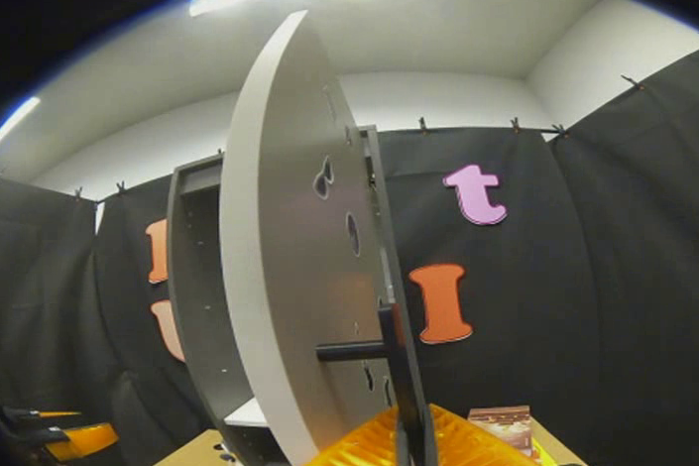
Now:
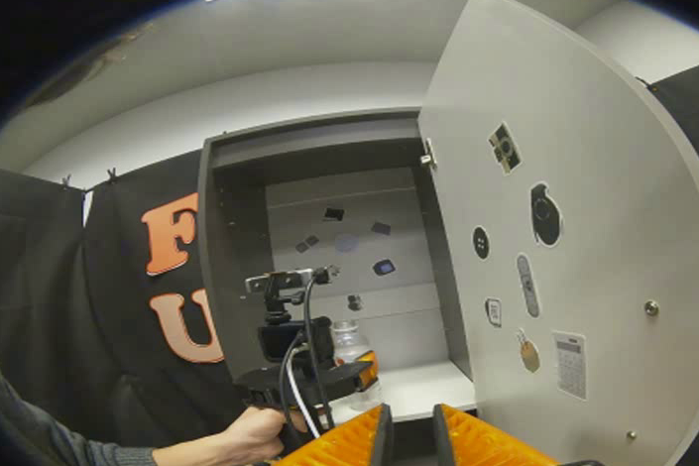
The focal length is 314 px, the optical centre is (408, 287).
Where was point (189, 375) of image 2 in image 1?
[182, 374]
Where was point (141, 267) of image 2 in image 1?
[144, 274]
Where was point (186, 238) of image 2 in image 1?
hidden
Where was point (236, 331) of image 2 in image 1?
[198, 336]
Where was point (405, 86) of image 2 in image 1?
[400, 100]
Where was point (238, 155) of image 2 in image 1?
[201, 182]
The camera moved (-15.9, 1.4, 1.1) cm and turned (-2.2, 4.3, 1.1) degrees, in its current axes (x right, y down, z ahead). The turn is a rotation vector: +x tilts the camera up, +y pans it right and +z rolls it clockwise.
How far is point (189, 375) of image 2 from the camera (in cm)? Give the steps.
Same point in image 1: (182, 374)
Lens distortion: too large to triangulate
Depth ≈ 91.5 cm
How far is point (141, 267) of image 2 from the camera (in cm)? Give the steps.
Same point in image 1: (144, 274)
Lens distortion: too large to triangulate
Depth ≈ 85.3 cm
